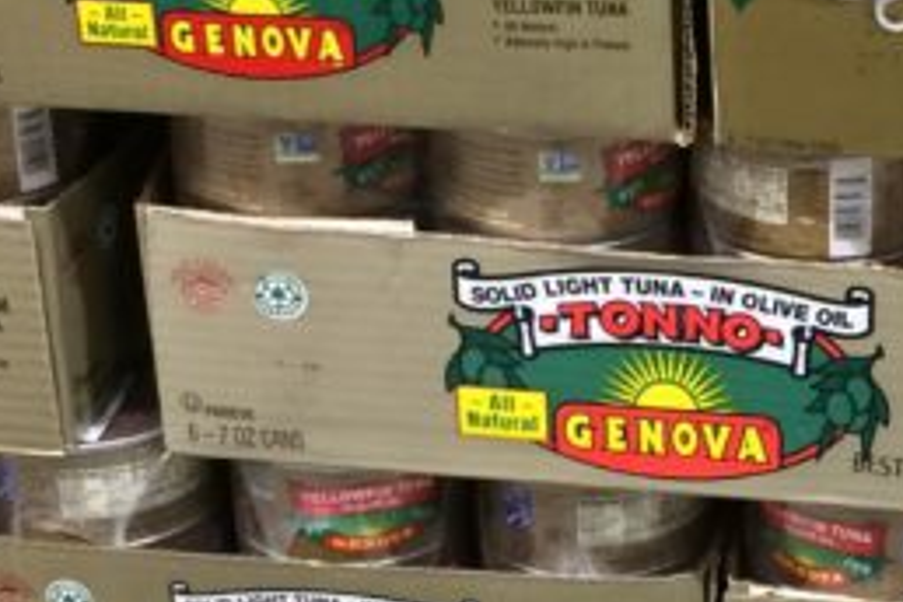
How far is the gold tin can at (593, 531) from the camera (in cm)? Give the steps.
Endpoints: (478, 528), (707, 540)
Real span ~ 8.3 cm
Span in pixels = sqrt((707 - 478)**2 + (540 - 528)**2) = 229 px
Focal length ~ 3000 px
Distance from the camera = focal length * real span / span in pixels = 3000 * 8.3 / 229 = 108.7 cm
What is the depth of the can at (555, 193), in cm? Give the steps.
Endpoints: (426, 183), (680, 198)
Real span ~ 8.7 cm
Span in pixels = sqrt((680 - 426)**2 + (198 - 183)**2) = 254 px
Distance from the camera = focal length * real span / span in pixels = 3000 * 8.7 / 254 = 102.8 cm
